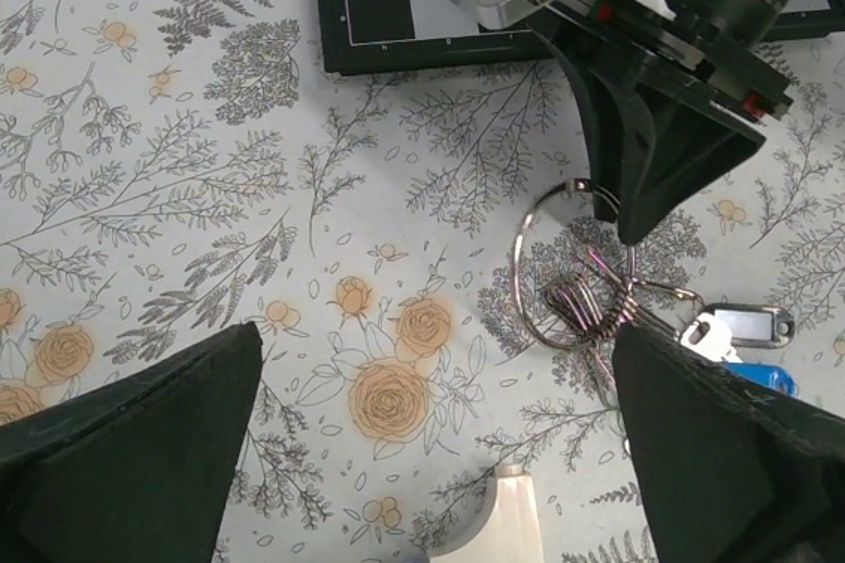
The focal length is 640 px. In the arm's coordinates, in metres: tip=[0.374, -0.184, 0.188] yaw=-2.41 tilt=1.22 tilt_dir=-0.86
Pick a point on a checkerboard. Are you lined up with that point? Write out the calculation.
Checkerboard: at (393, 26)
Spot straight below the gripper: (416, 422)
Gap right in the image ≈ -0.018 m
Gap up in the image ≈ 0.211 m
Image right, in the arm's axes = (cos(yaw), sin(yaw)) = (cos(-2.41), sin(-2.41)) = (-0.744, -0.668)
Image up, in the arm's axes = (-sin(yaw), cos(yaw)) = (0.668, -0.744)
Move = gap right × image right + gap up × image up = -0.018 × (-0.744, -0.668) + 0.211 × (0.668, -0.744) = (0.154, -0.145) m
Goal = tip + move = (0.374, -0.184) + (0.154, -0.145) = (0.528, -0.329) m
Distance to move = √(0.154² + (-0.145)²) = 0.212 m
Lined up (within 0.02 m)? 0.212 ≥ 0.02, so no
